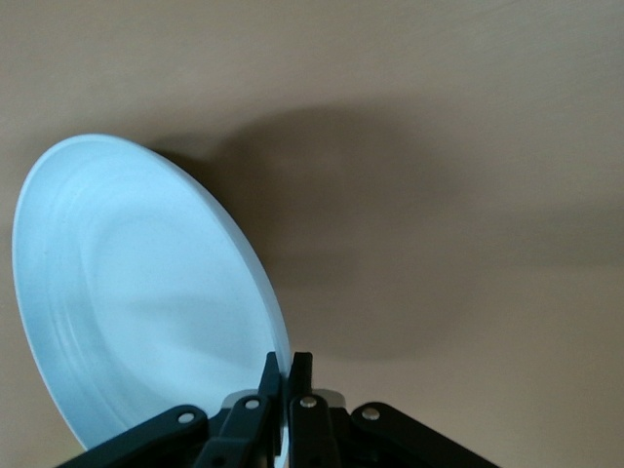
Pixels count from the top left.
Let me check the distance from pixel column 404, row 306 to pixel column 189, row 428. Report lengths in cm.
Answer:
19.9 cm
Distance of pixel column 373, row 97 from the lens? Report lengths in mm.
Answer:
229 mm
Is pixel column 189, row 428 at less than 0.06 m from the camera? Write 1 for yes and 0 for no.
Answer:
0
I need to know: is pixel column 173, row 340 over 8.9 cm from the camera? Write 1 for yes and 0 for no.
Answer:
1
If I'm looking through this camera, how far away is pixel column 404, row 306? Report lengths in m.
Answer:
0.276 m
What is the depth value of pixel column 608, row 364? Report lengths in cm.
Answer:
24.4 cm
